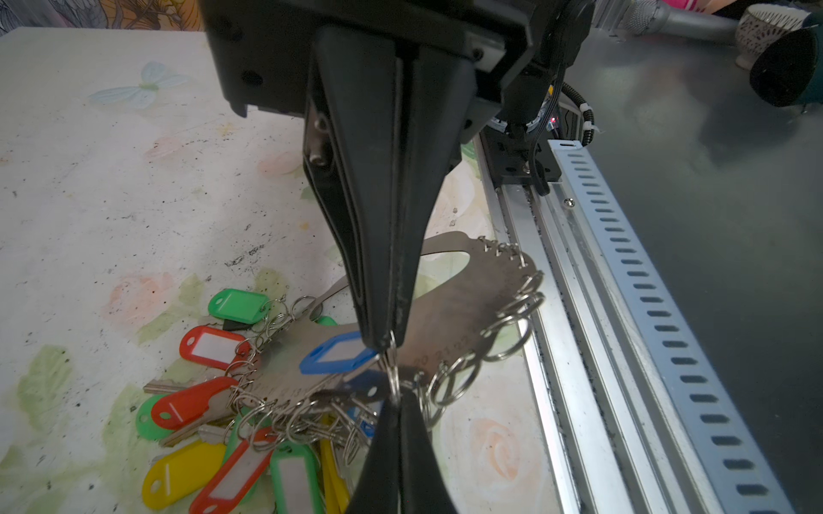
* **the red tag @ (207, 345) estimated length:** 4.5 centimeters.
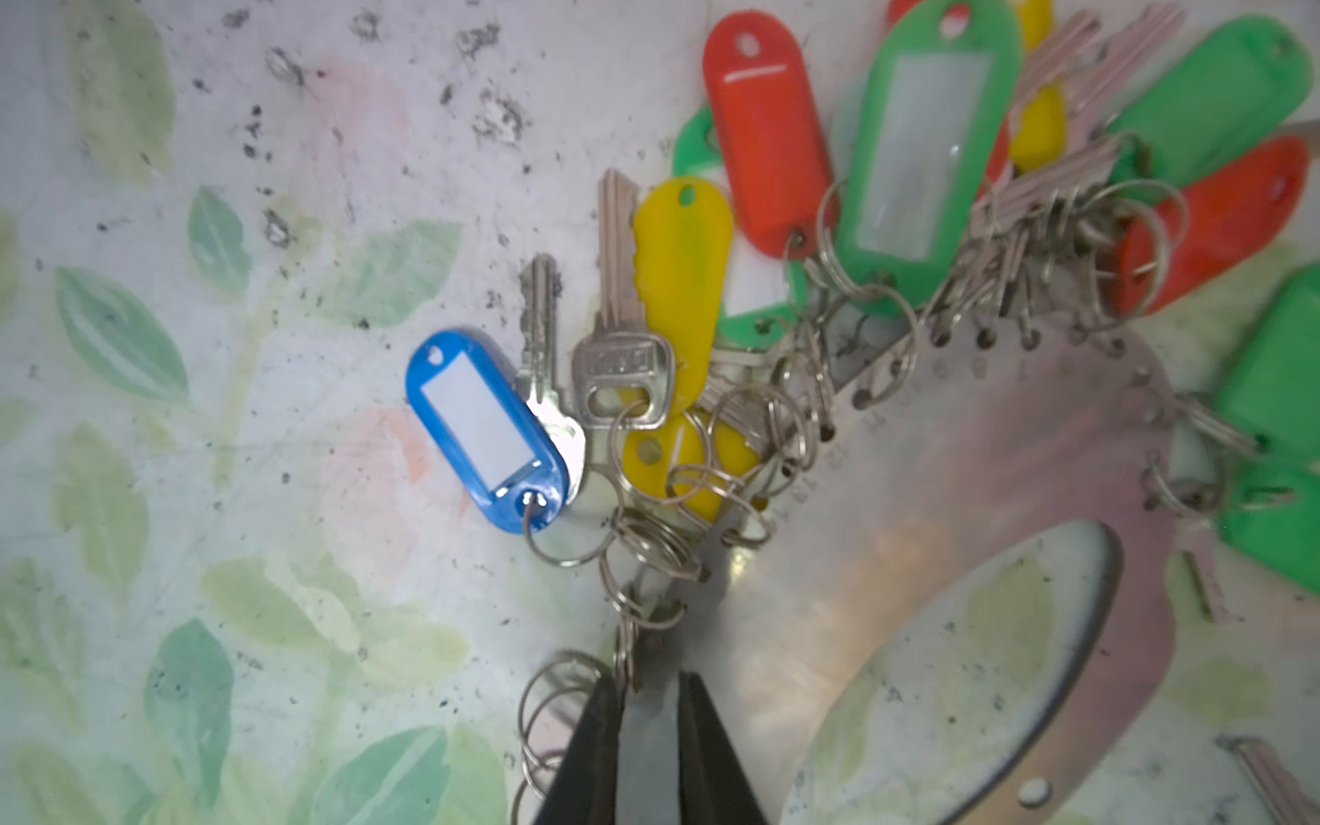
* **the stray blue key estimated length:** 4.8 centimeters.
